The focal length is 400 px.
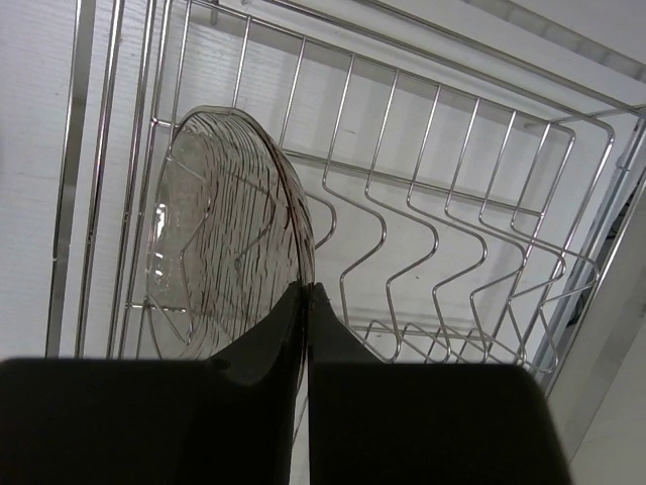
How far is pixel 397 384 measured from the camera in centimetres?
3.3

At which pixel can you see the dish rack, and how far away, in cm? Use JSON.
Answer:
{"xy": [434, 185], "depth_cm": 29.2}

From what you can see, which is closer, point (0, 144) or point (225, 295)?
point (225, 295)

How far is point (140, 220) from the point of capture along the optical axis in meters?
0.24

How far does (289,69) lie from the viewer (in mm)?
239

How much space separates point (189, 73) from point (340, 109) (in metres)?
0.09

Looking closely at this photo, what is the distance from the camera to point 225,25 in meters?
0.22

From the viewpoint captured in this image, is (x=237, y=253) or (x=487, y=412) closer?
(x=487, y=412)

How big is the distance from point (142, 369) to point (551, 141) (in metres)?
0.35

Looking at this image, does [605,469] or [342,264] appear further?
[605,469]

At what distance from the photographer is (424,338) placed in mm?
340

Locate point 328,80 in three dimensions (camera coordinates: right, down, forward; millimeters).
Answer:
(3, -105, 247)

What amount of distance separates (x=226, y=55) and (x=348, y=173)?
0.10 m

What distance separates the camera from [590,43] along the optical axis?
0.943 ft

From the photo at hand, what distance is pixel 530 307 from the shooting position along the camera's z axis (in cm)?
36.5

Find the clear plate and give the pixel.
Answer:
(227, 232)

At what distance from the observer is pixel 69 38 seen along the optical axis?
0.674ft

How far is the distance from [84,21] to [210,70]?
6.6 centimetres

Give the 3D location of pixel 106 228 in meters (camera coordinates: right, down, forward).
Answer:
(-0.133, -0.012, 0.242)
